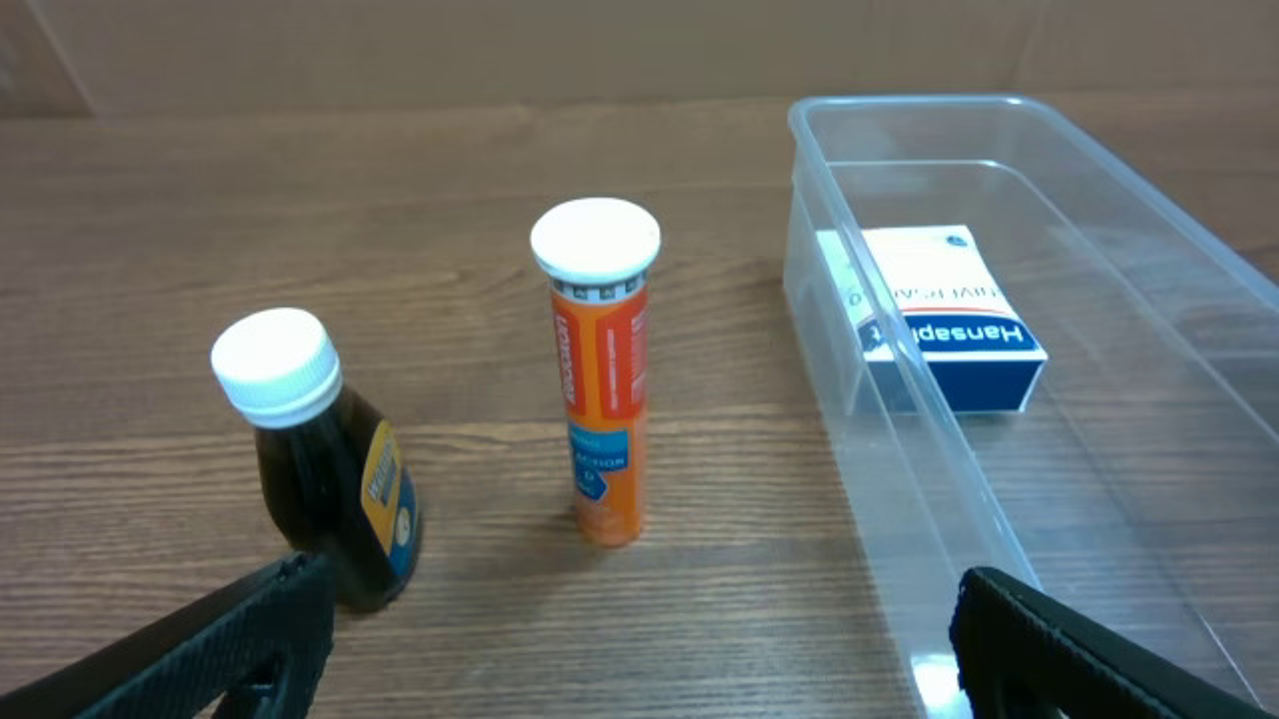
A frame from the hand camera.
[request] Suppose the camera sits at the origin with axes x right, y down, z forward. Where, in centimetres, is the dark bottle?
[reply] (-9.2, 4.1, 19.6)
